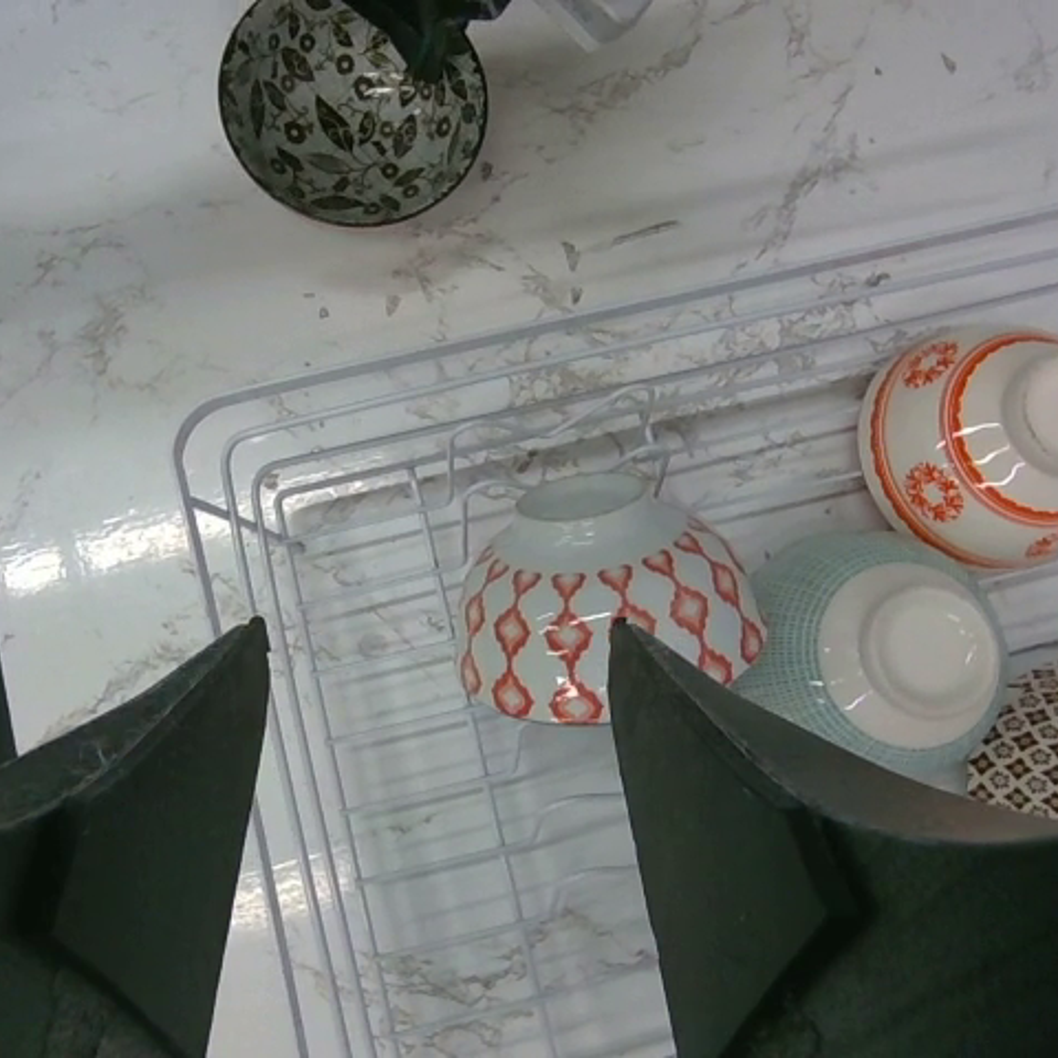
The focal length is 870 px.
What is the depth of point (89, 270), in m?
0.424
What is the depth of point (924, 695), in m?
0.316
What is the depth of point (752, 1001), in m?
0.083
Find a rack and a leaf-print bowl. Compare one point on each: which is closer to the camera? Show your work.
Rack: pixel (463, 915), depth ≈ 37.7 cm
Leaf-print bowl: pixel (355, 144), depth ≈ 41.7 cm
Depths: 37.7 < 41.7
Closer: rack
